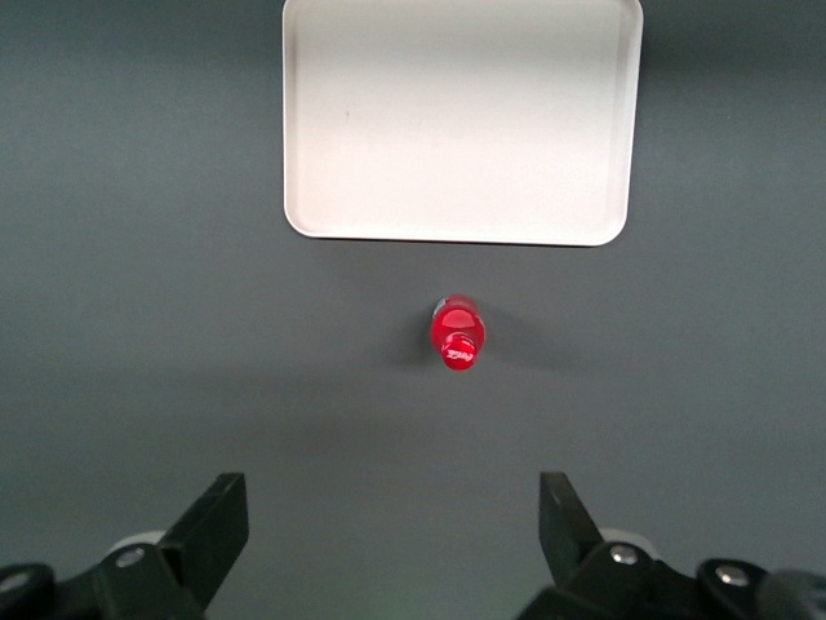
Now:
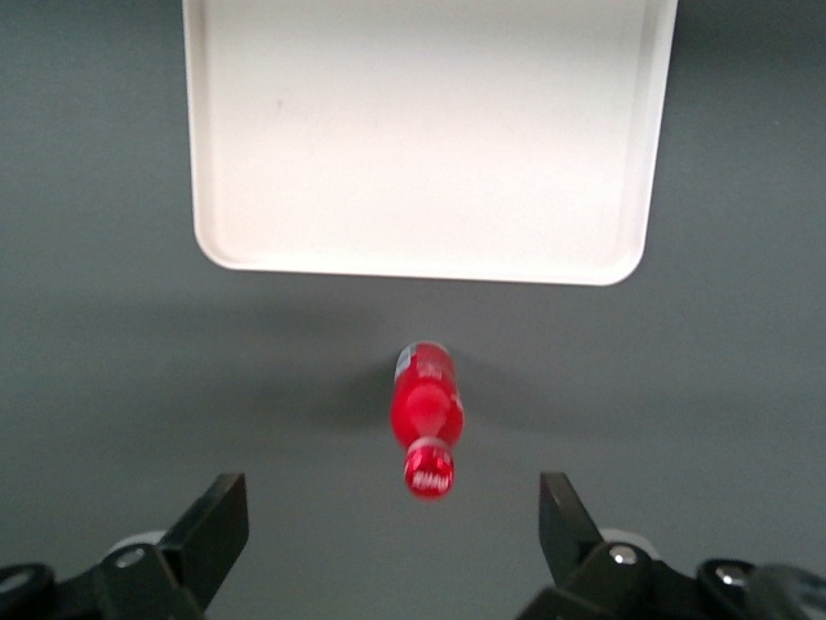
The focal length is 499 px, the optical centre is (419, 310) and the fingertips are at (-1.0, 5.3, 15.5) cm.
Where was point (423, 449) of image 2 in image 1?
[454, 336]
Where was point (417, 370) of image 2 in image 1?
[450, 304]
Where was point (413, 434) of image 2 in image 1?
[448, 332]
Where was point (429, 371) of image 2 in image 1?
[459, 303]
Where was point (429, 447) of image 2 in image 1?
[458, 334]
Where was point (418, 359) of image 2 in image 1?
[451, 301]
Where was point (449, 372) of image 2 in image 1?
[475, 308]
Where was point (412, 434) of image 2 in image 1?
[447, 333]
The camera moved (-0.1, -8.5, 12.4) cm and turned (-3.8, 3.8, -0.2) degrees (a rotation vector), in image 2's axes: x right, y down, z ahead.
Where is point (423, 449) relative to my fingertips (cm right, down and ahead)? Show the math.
Match in image 1: (454, 336)
Lens distortion: small
Corrected for the turn = (454, 336) rotated by (3.8, -3.8, 0.2) degrees = (421, 303)
Shift in y = 303 - 449 = -146 px
Pixels from centre = 303 - 310 = -7 px
Depth = (focal length * move down - pixels from centre * move ahead) / shift = (499 * (-8.5) - (-7) * 12.4) / (-146) = (-4241.5 - (-86.8)) / (-146) = -4154.7 / (-146) = 28.5 cm
Right of the camera = (x - centre x) * depth / focal length = (423 - 419) * 28.5 / 499 = 0.2 cm
Down from the camera = (y - centre y) * depth / focal length = (449 - 310) * 28.5 / 499 = 7.9 cm
Offset = (right, down, depth) - fingertips = (0.2, 7.9, 28.5) - (-1.0, 5.3, 15.5) = (1.2, 2.6, 13.0) cm
Between the fingers? no
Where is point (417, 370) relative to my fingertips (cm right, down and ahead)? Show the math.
Match in image 1: (450, 304)
Lens distortion: small
Corrected for the turn = (450, 304) rotated by (3.8, -3.8, 0.2) degrees = (417, 271)
Shift in y = 271 - 370 = -99 px
Pixels from centre = 271 - 310 = -39 px
Depth = (focal length * move down - pixels from centre * move ahead) / shift = (499 * (-8.5) - (-39) * 12.4) / (-99) = (-4241.5 - (-483.6)) / (-99) = -3757.9 / (-99) = 38.0 cm
Right of the camera = (x - centre x) * depth / focal length = (417 - 419) * 38.0 / 499 = -0.2 cm
Down from the camera = (y - centre y) * depth / focal length = (370 - 310) * 38.0 / 499 = 4.6 cm
Offset = (right, down, depth) - fingertips = (-0.2, 4.6, 38.0) - (-1.0, 5.3, 15.5) = (0.8, -0.7, 22.5) cm
Between the fingers? no
